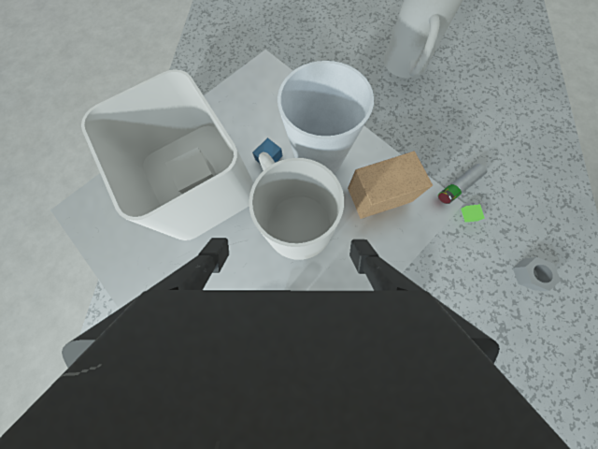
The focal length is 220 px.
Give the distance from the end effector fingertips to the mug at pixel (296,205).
The mug at pixel (296,205) is 183 mm away.
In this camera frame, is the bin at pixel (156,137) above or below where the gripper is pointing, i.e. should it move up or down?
The gripper should go up.
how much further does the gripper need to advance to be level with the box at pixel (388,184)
The box at pixel (388,184): 140 mm.
